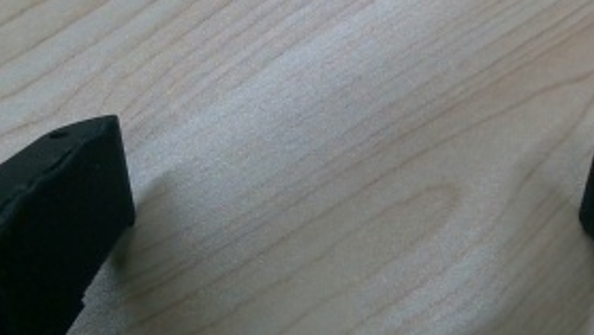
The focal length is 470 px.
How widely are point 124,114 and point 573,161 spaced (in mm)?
100

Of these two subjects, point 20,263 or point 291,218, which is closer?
point 20,263

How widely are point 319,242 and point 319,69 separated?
0.040 meters

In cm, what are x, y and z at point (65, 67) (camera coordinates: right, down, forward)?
(-5.4, -2.4, 11.0)

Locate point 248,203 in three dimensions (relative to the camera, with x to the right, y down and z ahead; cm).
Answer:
(-1.0, 0.7, 9.8)

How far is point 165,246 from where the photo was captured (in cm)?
9.6

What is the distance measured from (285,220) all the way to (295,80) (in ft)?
0.108

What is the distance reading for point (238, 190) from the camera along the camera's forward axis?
0.099 meters

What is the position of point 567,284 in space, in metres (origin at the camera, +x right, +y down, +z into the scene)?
(0.053, 0.023, 0.089)

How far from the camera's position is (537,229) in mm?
93

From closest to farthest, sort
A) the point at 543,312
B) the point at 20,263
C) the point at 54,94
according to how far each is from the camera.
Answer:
the point at 20,263 → the point at 543,312 → the point at 54,94

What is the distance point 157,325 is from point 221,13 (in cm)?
7.2

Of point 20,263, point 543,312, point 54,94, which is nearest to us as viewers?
point 20,263

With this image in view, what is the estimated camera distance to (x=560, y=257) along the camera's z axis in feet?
0.298

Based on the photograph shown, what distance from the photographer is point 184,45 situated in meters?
0.111

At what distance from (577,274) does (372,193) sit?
0.143 ft

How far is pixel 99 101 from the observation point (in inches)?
4.21

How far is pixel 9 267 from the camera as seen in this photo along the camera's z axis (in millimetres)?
57

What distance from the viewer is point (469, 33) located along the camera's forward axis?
0.109m

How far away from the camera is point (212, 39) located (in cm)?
11.1

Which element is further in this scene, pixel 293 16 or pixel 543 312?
pixel 293 16
